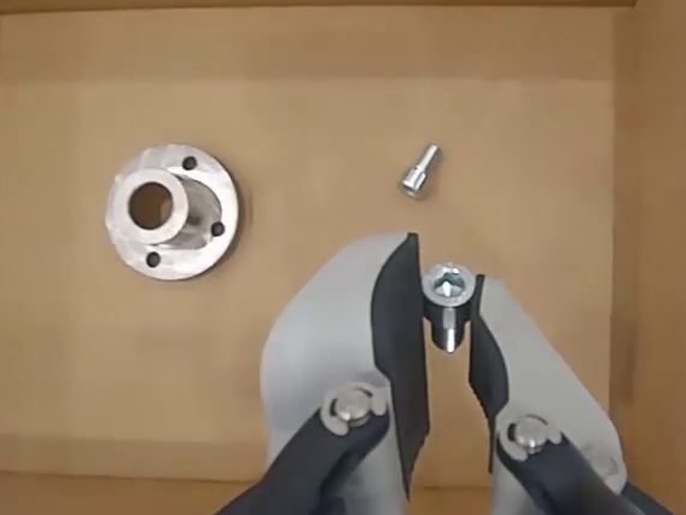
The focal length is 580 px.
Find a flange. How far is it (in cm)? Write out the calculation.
Location: (173, 229)
Opposite edges: (121, 257), (226, 169)
Size in the image = sqrt((226 - 121)^2 + (257 - 169)^2) = 137 px
Physical size: about 5.6 cm
Distance from the camera = focal length * physical size / size in the image = 580 * 5.6 / 137 = 23.7 cm
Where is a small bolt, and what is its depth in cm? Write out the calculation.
Location: (447, 304)
Opposite edges: (451, 264), (451, 352)
Size in the image = 352 - 264 = 88 px
Physical size: about 2.0 cm
Distance from the camera = focal length * physical size / size in the image = 580 * 2.0 / 88 = 13.2 cm
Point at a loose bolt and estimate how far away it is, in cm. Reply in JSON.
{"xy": [418, 172], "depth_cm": 22.8}
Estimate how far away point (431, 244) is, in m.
0.235
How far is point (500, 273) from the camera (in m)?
0.233
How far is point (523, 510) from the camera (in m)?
0.087
